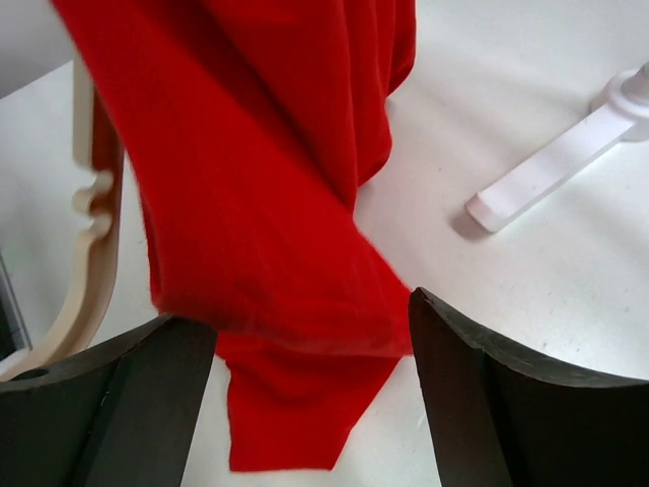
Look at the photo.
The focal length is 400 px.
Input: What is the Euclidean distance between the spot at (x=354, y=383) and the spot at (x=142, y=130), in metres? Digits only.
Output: 0.221
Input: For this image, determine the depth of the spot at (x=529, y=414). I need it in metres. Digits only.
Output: 0.063
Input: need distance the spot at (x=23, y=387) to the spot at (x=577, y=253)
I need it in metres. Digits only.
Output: 0.331
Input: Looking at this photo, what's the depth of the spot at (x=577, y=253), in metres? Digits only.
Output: 0.296
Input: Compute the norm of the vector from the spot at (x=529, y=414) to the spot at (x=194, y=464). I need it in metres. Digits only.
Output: 0.265
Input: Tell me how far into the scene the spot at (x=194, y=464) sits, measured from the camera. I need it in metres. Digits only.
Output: 0.266
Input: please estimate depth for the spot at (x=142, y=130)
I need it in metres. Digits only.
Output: 0.092
